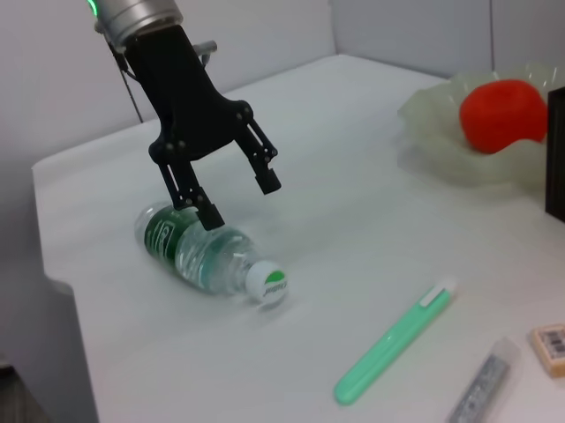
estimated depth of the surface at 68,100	89.4 cm.
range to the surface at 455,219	48.8 cm.
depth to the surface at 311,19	101.9 cm.
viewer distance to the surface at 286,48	102.2 cm.
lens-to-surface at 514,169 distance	50.5 cm.
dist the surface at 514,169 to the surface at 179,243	31.5 cm.
